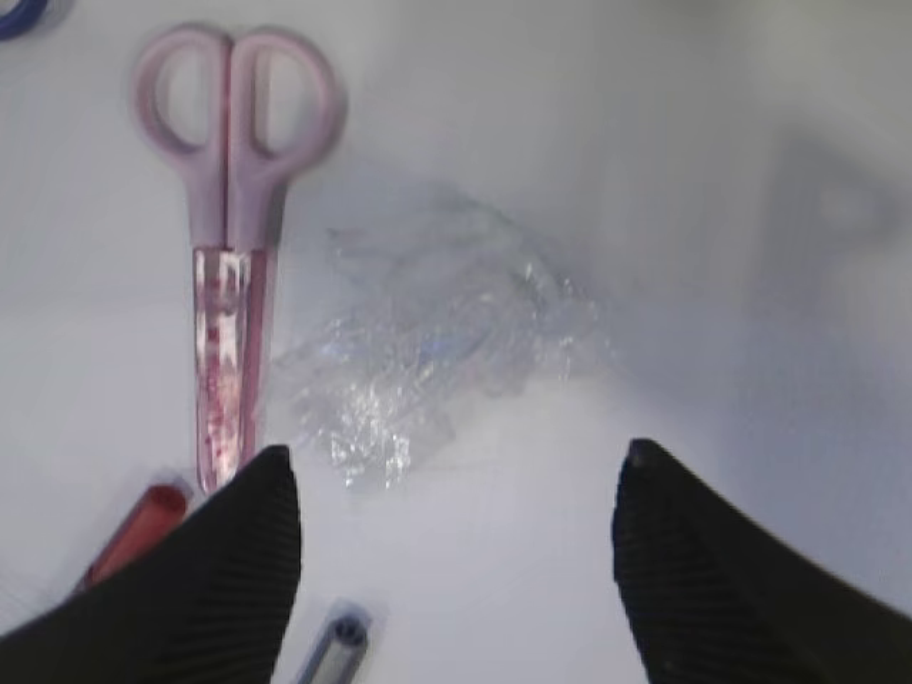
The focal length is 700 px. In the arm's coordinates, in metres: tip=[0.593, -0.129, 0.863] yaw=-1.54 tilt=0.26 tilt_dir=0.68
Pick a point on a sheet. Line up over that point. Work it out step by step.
Sheet: pixel (443, 358)
Spot straight below the gripper: (486, 356)
Error right in the picture ~ -0.011 m
Error up in the picture ~ -0.002 m
Picture right, in the arm's axes = (cos(yaw), sin(yaw)) = (cos(-1.54), sin(-1.54)) = (0.031, -1.000)
Picture up, in the arm's axes = (-sin(yaw), cos(yaw)) = (1.000, 0.031)
Move = error right * picture right + error up * picture up = -0.011 * (0.031, -1.000) + (-0.002) * (1.000, 0.031) = (-0.002, 0.011) m
Goal = tip + move = (0.593, -0.129) + (-0.002, 0.011) = (0.591, -0.118) m
Length of the move = sqrt((-0.002)**2 + 0.011**2) = 0.011 m
Lined up before the move (within 0.02 m)? 0.011 < 0.02, so yes
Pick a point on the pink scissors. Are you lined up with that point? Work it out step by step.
Pink scissors: pixel (230, 285)
Spot straight below the gripper: (486, 356)
Error right in the picture ~ -0.067 m
Error up in the picture ~ 0.018 m
Picture right, in the arm's axes = (cos(yaw), sin(yaw)) = (cos(-1.54), sin(-1.54)) = (0.031, -1.000)
Picture up, in the arm's axes = (-sin(yaw), cos(yaw)) = (1.000, 0.031)
Move = error right * picture right + error up * picture up = -0.067 * (0.031, -1.000) + 0.018 * (1.000, 0.031) = (0.016, 0.068) m
Goal = tip + move = (0.593, -0.129) + (0.016, 0.068) = (0.609, -0.061) m
Length of the move = sqrt(0.016**2 + 0.068**2) = 0.070 m
Lined up (within 0.02 m)? 0.070 >= 0.02, so no
